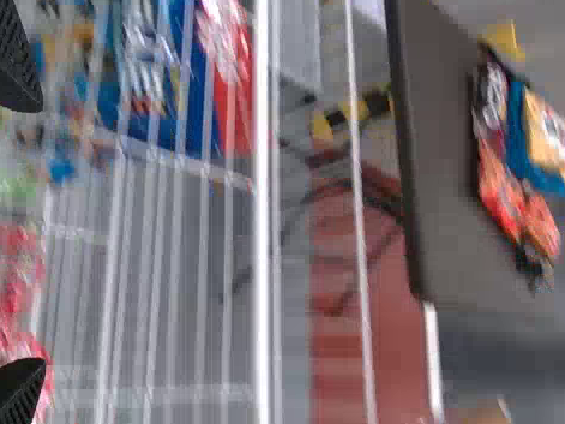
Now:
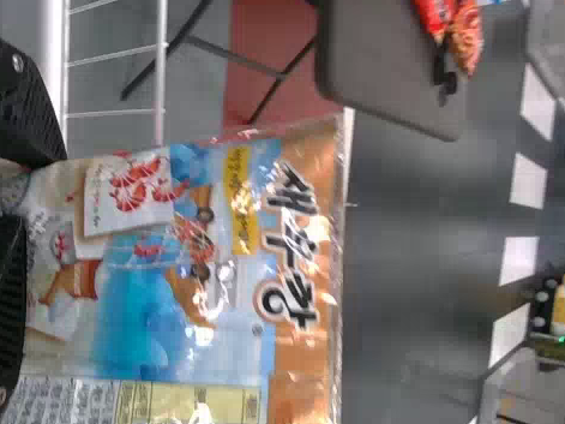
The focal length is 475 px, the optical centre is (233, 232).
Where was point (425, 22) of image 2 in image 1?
[500, 222]
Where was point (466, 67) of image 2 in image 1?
[546, 253]
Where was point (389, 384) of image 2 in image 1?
out of view
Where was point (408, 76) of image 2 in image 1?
[494, 270]
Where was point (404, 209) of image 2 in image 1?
[506, 385]
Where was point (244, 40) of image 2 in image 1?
[323, 237]
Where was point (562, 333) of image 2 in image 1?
out of view
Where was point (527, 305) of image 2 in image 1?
out of view
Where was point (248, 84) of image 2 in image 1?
[331, 275]
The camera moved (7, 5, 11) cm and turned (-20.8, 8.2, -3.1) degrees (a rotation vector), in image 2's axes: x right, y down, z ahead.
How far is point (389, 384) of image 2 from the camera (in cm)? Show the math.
Same point in image 1: out of view, so can't triangulate
Depth ≈ 322.9 cm
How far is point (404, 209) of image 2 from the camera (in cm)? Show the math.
Same point in image 1: (506, 385)
Lens distortion: small
Without the rotation = (506, 385) rotated by (20.8, -8.2, 3.1) degrees = (408, 215)
Parallax in y = 215 − 209 = 6 px, too small to triangulate
Depth ≈ 303.6 cm
